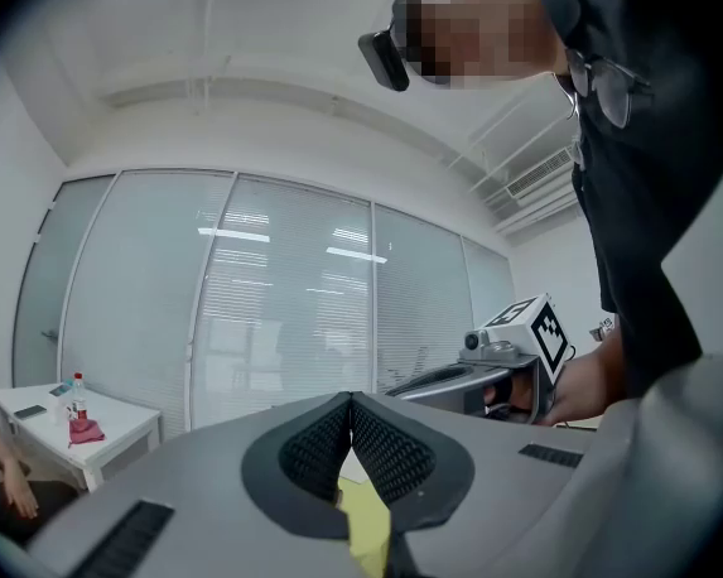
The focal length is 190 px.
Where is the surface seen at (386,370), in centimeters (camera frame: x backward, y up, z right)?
(-114.8, -52.0, 16.6)

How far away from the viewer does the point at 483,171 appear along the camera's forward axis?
1.989 meters

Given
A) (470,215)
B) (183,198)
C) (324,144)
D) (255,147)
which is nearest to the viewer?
(183,198)

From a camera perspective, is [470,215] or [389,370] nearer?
[389,370]

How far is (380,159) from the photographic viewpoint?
1.682 meters

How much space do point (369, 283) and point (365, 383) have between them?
64.4 cm

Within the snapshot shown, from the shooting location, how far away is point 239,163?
3.685 ft

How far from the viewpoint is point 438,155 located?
2031mm

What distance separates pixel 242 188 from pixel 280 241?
20.25 inches

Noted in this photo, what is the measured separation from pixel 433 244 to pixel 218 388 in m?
1.864

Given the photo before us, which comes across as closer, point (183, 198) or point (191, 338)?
point (191, 338)

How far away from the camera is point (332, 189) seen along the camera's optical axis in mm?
1341

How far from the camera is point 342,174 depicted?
1442 mm

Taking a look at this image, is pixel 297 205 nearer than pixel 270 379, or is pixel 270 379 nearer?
pixel 270 379

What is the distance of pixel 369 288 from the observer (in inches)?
49.60

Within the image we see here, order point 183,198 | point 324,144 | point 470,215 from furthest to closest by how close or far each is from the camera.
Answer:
point 470,215 > point 324,144 > point 183,198

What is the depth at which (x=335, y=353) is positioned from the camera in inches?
41.99

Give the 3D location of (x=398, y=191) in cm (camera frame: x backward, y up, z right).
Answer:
(-163.7, 89.7, 34.1)

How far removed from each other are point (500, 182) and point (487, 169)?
1.105ft

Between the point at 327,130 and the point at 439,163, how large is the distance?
1.436 metres

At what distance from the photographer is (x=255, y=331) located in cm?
93.1

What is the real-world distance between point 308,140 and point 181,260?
1.419m

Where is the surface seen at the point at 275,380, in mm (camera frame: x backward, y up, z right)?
(-906, -500, -465)
